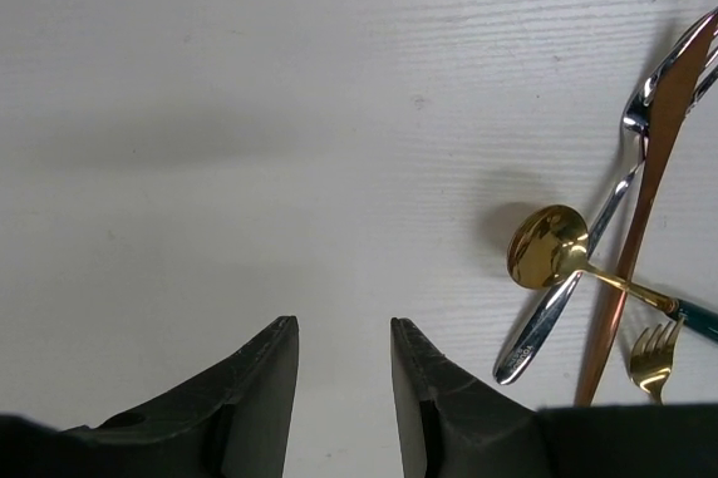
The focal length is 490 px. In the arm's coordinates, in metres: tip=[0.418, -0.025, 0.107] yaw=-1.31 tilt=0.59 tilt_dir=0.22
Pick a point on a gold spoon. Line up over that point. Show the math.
Gold spoon: at (547, 249)
Spot straight below the gripper: (343, 252)
Gap right in the picture ≈ 0.086 m
Gap up in the picture ≈ 0.008 m
Picture right, in the arm's axes = (cos(yaw), sin(yaw)) = (cos(-1.31), sin(-1.31)) = (0.258, -0.966)
Picture up, in the arm's axes = (-sin(yaw), cos(yaw)) = (0.966, 0.258)
Move = gap right * picture right + gap up * picture up = 0.086 * (0.258, -0.966) + 0.008 * (0.966, 0.258) = (0.030, -0.081) m
Goal = tip + move = (0.418, -0.025) + (0.030, -0.081) = (0.448, -0.106) m
Distance to move = sqrt(0.030^2 + (-0.081)^2) = 0.086 m
Lined up before moving (within 0.02 m)? 0.086 >= 0.02, so no
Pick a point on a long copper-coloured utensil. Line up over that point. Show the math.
Long copper-coloured utensil: at (675, 88)
Spot straight below the gripper: (343, 252)
Gap right in the picture ≈ 0.144 m
Gap up in the picture ≈ 0.072 m
Picture right, in the arm's axes = (cos(yaw), sin(yaw)) = (cos(-1.31), sin(-1.31)) = (0.258, -0.966)
Picture up, in the arm's axes = (-sin(yaw), cos(yaw)) = (0.966, 0.258)
Move = gap right * picture right + gap up * picture up = 0.144 * (0.258, -0.966) + 0.072 * (0.966, 0.258) = (0.107, -0.121) m
Goal = tip + move = (0.418, -0.025) + (0.107, -0.121) = (0.525, -0.146) m
Distance to move = sqrt(0.107^2 + (-0.121)^2) = 0.162 m
Lined up before moving (within 0.02 m)? 0.162 >= 0.02, so no
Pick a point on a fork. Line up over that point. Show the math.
Fork: at (650, 355)
Spot straight below the gripper: (343, 252)
Gap right in the picture ≈ 0.160 m
Gap up in the picture ≈ -0.059 m
Picture right, in the arm's axes = (cos(yaw), sin(yaw)) = (cos(-1.31), sin(-1.31)) = (0.258, -0.966)
Picture up, in the arm's axes = (-sin(yaw), cos(yaw)) = (0.966, 0.258)
Move = gap right * picture right + gap up * picture up = 0.160 * (0.258, -0.966) + (-0.059) * (0.966, 0.258) = (-0.016, -0.170) m
Goal = tip + move = (0.418, -0.025) + (-0.016, -0.170) = (0.402, -0.195) m
Distance to move = sqrt((-0.016)^2 + (-0.170)^2) = 0.171 m
Lined up before moving (within 0.02 m)? 0.171 >= 0.02, so no
